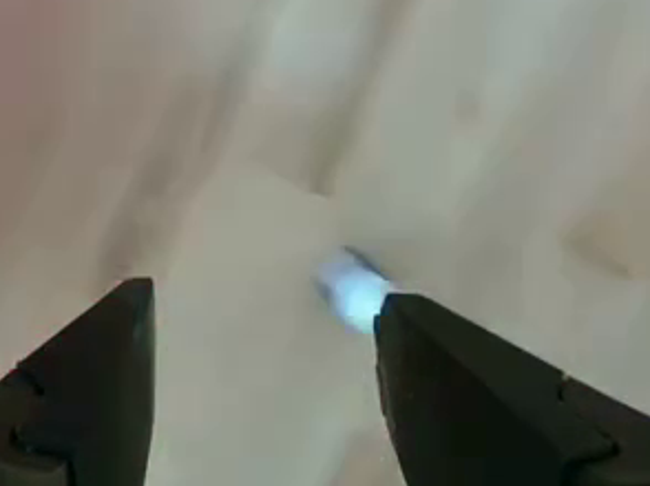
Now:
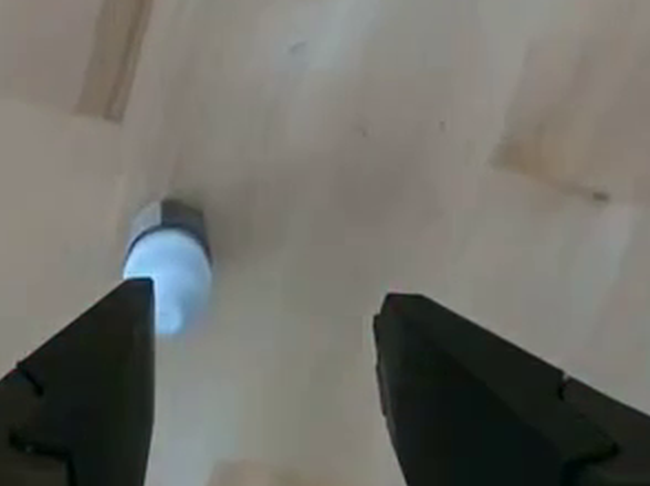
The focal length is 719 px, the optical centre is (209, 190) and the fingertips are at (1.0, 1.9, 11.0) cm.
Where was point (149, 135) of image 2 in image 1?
[344, 207]
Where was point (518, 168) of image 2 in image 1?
[574, 249]
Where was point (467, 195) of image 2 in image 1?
[542, 265]
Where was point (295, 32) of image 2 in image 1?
[447, 151]
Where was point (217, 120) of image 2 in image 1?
[389, 201]
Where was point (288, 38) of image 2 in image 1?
[442, 154]
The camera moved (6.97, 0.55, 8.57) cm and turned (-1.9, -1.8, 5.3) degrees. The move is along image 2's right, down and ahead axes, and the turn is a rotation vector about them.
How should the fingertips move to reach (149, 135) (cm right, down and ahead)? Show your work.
Same point in image 1: (344, 207)
Lens distortion: small
Without the rotation = (344, 207) rotated by (1.9, 1.8, -5.3) degrees = (367, 170)
Shift in x = 367 - 149 = 218 px
Pixels from centre = 367 - 209 = 158 px
Depth = (focal length * move right - pixels from centre * move ahead) / shift = (719 * 6.97 - 158 * 8.57) / 218 = (5011.43 - 1354.06) / 218 = 3657.37 / 218 = 16.8 cm
Right of the camera = (x - centre x) * depth / focal length = (149 - 209) * 16.8 / 719 = -1.4 cm
Down from the camera = (y - centre y) * depth / focal length = (135 - 190) * 16.8 / 719 = -1.3 cm
Offset = (right, down, depth) - fingertips = (-1.4, -1.3, 16.8) - (1.0, 1.9, 11.0) = (-2.4, -3.2, 5.8) cm
Is that point where the fingertips would close? no
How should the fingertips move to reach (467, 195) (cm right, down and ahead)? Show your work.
Same point in image 1: (542, 265)
Lens distortion: small
Without the rotation = (542, 265) rotated by (1.9, 1.8, -5.3) degrees = (574, 209)
Shift in x = 574 - 467 = 107 px
Pixels from centre = 574 - 209 = 365 px
Depth = (focal length * move right - pixels from centre * move ahead) / shift = (719 * 6.97 - 365 * 8.57) / 107 = (5011.43 - 3128.05) / 107 = 1883.38 / 107 = 17.6 cm
Right of the camera = (x - centre x) * depth / focal length = (467 - 209) * 17.6 / 719 = 6.3 cm
Down from the camera = (y - centre y) * depth / focal length = (195 - 190) * 17.6 / 719 = 0.1 cm
Offset = (right, down, depth) - fingertips = (6.3, 0.1, 17.6) - (1.0, 1.9, 11.0) = (5.3, -1.8, 6.6) cm
Is that point where the fingertips would close? no
